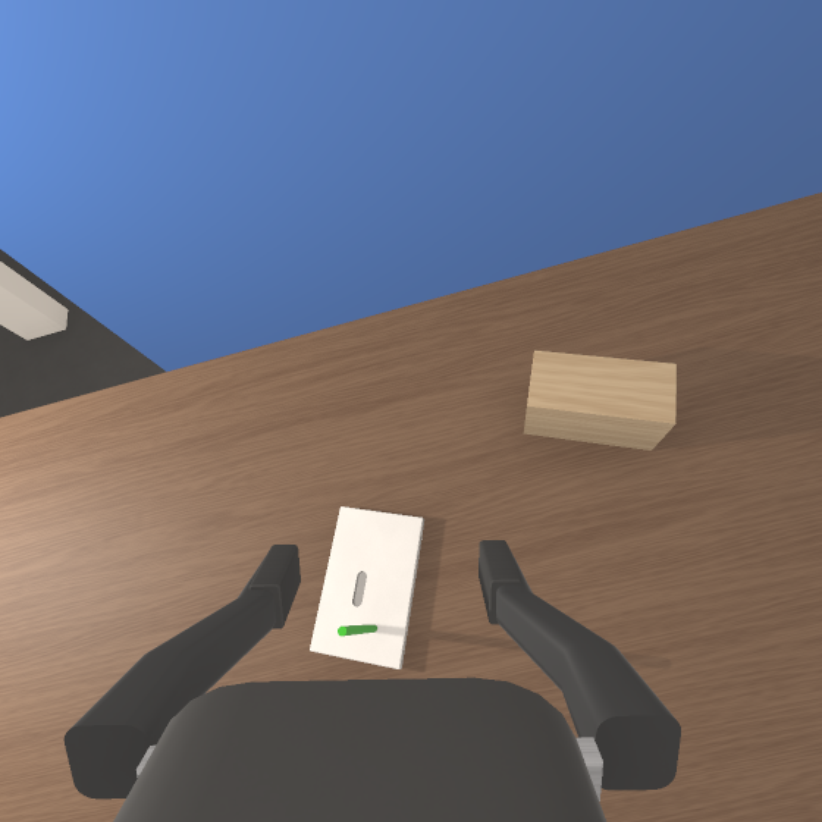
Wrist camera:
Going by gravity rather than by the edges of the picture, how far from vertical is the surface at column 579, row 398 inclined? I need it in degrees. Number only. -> 90
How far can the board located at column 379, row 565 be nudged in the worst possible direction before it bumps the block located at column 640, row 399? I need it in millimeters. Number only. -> 89
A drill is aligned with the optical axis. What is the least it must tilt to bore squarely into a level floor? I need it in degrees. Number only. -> 24
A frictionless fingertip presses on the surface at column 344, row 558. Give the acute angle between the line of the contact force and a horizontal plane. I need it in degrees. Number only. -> 90
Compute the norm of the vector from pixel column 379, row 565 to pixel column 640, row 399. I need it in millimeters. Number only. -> 186
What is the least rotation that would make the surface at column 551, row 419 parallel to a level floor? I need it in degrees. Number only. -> 90
